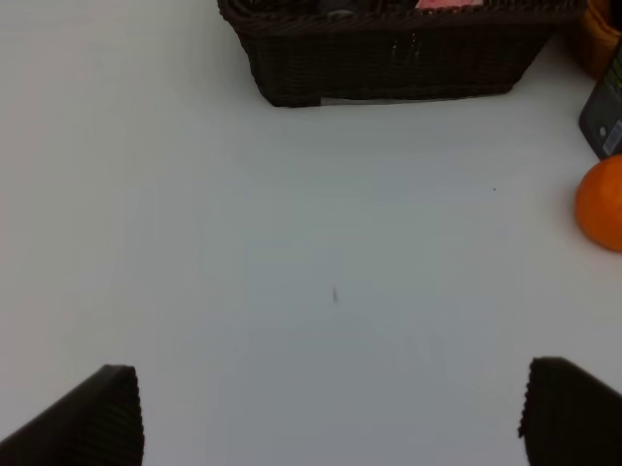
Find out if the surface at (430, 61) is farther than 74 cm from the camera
no

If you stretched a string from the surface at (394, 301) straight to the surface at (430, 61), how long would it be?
~21.5 cm

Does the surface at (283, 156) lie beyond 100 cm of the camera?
no

